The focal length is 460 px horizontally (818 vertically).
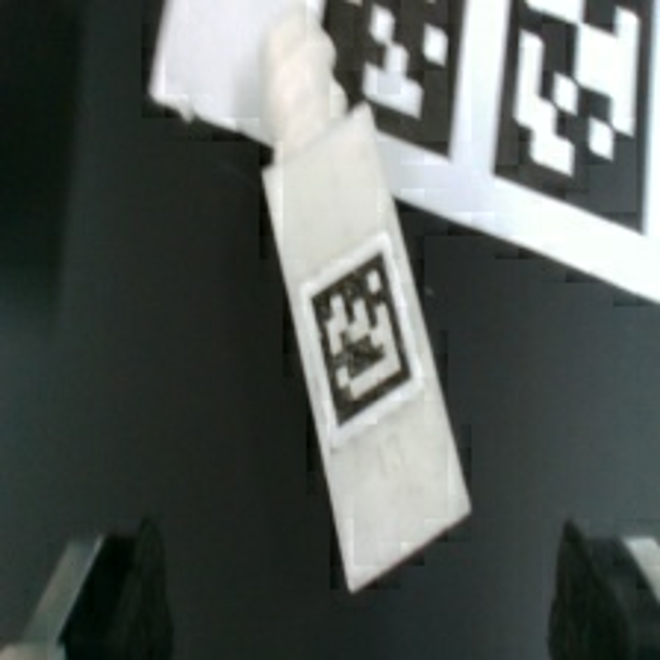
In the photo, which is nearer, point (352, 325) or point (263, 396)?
point (352, 325)

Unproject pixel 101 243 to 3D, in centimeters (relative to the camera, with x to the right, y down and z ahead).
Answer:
(-7.6, -1.5, 15.2)

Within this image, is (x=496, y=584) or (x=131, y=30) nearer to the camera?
(x=496, y=584)

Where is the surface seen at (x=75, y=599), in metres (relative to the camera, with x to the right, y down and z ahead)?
(-0.038, 0.023, 0.069)

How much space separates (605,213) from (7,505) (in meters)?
0.193

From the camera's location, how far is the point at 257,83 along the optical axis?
15.6 cm

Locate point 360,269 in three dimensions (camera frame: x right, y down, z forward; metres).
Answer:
(0.007, -0.008, 0.117)

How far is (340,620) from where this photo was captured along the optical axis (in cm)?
13.5

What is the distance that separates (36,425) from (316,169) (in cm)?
10.1

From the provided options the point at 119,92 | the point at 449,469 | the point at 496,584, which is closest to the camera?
the point at 449,469

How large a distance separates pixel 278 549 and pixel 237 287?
48mm

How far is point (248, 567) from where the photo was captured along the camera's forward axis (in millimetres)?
138

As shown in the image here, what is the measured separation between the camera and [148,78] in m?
0.158

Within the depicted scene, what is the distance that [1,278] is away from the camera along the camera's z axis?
152 millimetres

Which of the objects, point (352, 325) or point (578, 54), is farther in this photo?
point (578, 54)

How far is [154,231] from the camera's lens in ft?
0.498

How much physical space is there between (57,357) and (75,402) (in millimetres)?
10

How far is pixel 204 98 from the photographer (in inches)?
6.15

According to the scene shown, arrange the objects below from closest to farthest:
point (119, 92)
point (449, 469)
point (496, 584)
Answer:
point (449, 469) < point (496, 584) < point (119, 92)

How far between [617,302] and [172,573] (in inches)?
5.60

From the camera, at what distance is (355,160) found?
0.392 ft

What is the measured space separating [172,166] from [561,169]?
0.126 meters

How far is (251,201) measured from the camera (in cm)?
15.1
